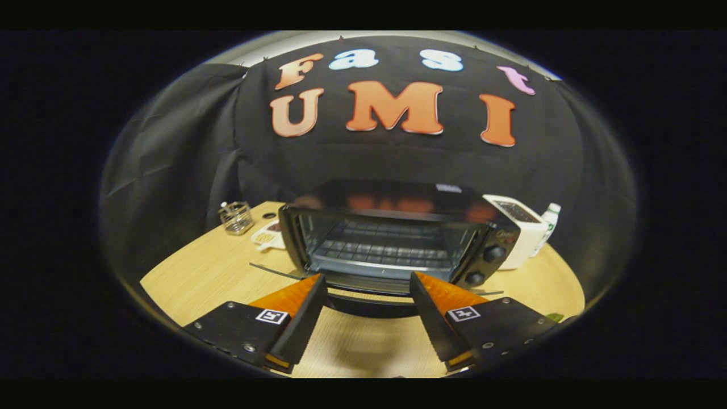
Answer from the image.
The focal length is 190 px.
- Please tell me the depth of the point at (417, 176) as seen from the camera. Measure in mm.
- Roughly 647 mm.
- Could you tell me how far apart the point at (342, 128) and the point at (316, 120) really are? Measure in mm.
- Roughly 117 mm in a straight line.
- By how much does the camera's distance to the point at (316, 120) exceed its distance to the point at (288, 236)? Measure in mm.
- 313 mm.
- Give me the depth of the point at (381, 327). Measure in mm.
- The depth is 268 mm.
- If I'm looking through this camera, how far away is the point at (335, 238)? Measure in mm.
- Roughly 439 mm.
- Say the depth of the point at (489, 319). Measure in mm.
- Close to 63 mm.
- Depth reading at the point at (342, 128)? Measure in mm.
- The point at (342, 128) sits about 618 mm away.
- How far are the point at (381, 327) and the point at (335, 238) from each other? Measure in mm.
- I get 256 mm.
